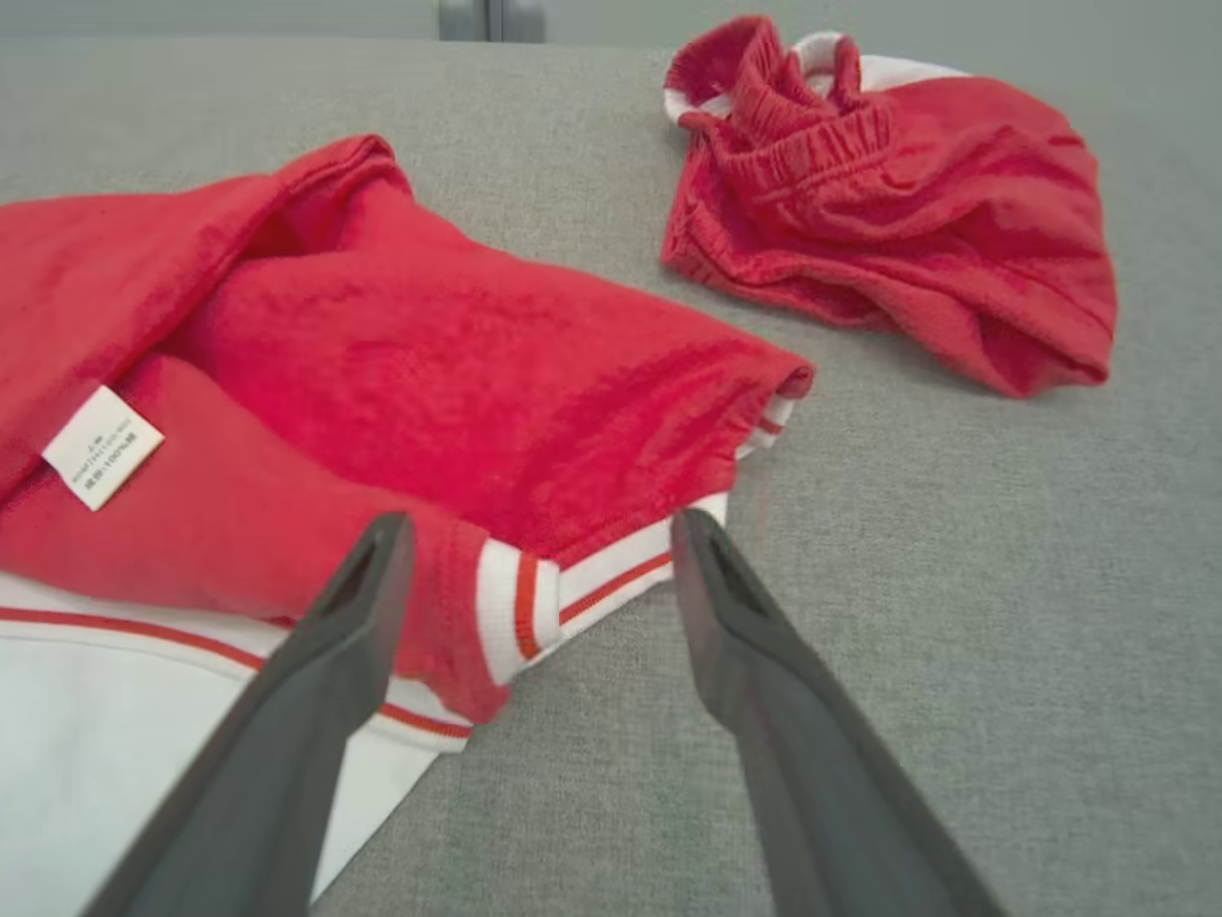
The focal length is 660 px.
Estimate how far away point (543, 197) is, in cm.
27.4
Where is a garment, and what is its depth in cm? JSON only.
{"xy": [892, 204], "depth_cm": 20.9}
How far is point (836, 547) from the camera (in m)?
0.20
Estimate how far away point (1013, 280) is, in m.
0.21
